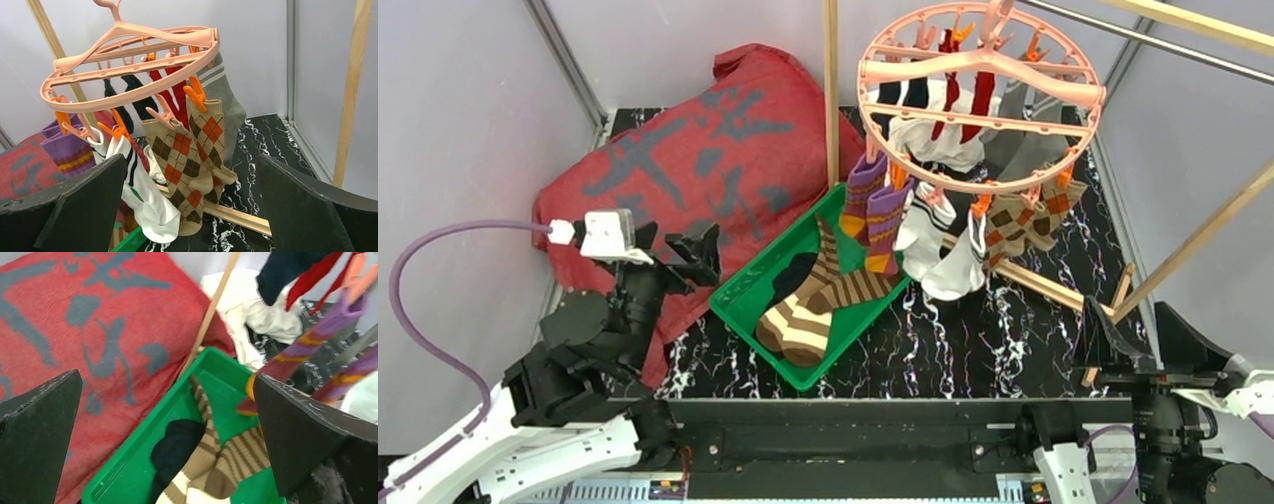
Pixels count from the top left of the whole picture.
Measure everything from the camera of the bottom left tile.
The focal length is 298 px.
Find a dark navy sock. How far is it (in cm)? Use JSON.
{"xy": [175, 448], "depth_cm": 48.7}
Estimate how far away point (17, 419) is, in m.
0.088
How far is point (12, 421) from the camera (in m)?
0.085
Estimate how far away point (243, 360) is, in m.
0.658
